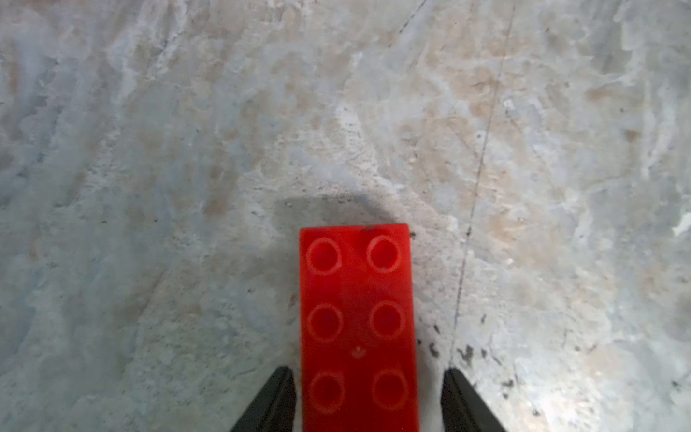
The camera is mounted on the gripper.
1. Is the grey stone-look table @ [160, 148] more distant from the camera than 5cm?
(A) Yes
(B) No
(A) Yes
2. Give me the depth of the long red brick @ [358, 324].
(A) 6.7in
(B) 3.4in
(B) 3.4in
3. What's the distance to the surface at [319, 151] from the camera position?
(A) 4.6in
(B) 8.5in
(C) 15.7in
(A) 4.6in
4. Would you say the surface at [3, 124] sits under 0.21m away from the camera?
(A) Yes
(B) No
(A) Yes
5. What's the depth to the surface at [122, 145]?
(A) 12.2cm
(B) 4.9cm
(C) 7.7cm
(A) 12.2cm
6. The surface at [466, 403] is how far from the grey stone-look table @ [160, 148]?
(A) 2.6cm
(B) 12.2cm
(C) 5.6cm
(B) 12.2cm
